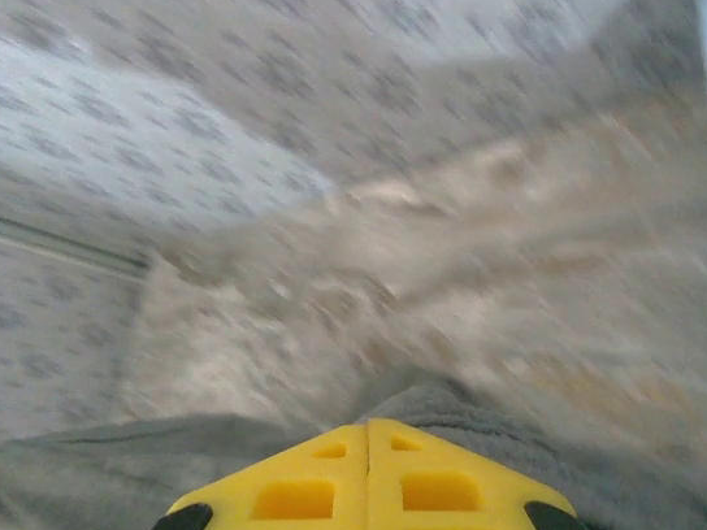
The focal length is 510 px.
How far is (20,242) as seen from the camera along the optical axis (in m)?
0.726

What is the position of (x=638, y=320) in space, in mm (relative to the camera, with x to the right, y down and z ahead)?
(184, 36, 323)

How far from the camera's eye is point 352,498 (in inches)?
2.57

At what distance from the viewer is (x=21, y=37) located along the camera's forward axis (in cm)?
37.3

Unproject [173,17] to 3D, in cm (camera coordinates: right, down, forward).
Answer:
(-12.2, -16.8, 34.1)

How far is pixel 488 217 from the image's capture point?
1.385 ft

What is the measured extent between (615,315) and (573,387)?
5.6cm

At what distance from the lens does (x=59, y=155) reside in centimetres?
53.8

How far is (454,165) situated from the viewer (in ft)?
1.515

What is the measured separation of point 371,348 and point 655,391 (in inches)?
9.05

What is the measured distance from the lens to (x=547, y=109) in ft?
1.293

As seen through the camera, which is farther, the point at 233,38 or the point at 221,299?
the point at 221,299

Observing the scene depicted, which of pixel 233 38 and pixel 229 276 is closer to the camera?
pixel 233 38

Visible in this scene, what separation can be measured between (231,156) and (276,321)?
0.183 meters

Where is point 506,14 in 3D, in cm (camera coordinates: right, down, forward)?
(9.6, -15.8, 31.3)

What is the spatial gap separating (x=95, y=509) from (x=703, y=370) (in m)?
0.384

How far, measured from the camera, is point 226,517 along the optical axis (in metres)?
0.062

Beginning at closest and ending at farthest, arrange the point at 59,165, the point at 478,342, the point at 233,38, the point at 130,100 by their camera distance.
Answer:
the point at 233,38
the point at 478,342
the point at 130,100
the point at 59,165

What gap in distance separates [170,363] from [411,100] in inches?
18.93

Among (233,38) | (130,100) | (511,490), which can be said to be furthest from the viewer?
(130,100)

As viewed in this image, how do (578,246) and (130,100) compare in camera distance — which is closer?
(578,246)

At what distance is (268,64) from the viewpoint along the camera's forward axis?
0.377m

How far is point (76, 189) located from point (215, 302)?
0.708 feet
